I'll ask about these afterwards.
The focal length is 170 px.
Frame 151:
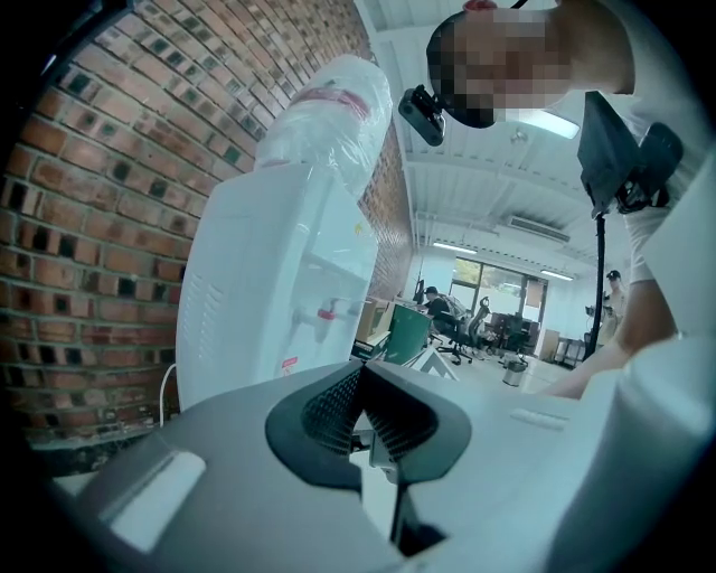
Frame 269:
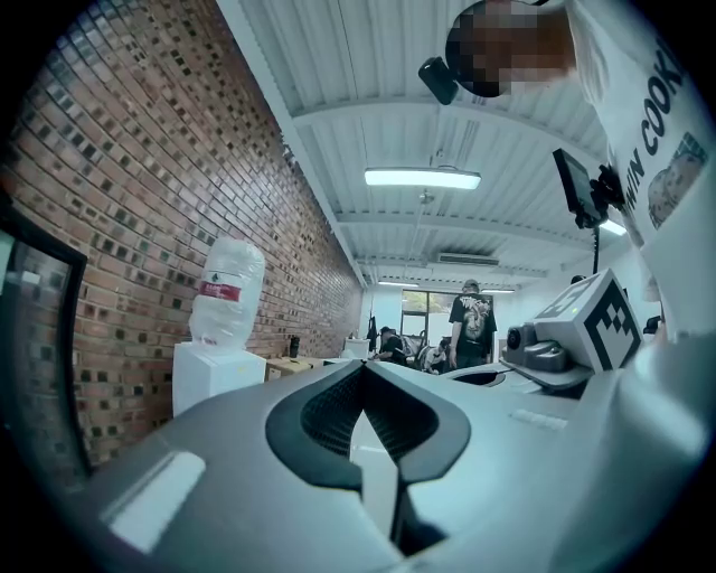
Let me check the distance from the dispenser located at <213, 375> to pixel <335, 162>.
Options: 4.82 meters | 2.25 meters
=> 2.25 meters
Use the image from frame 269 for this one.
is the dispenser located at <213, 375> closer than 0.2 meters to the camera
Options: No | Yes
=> No
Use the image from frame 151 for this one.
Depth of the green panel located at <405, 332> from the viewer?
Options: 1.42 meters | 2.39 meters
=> 1.42 meters
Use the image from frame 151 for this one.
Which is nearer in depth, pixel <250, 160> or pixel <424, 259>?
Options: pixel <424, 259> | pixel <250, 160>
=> pixel <250, 160>
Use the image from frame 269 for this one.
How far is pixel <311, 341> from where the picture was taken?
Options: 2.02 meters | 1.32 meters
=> 2.02 meters
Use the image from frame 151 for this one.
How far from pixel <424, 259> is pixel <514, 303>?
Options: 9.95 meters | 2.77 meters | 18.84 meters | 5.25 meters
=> 2.77 meters
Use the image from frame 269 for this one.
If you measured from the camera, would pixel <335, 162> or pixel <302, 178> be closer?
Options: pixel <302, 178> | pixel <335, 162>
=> pixel <302, 178>
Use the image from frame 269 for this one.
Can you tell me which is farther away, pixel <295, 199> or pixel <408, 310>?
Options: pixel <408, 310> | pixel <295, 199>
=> pixel <408, 310>
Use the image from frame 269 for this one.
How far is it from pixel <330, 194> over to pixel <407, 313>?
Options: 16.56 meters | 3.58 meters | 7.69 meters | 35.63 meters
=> 3.58 meters
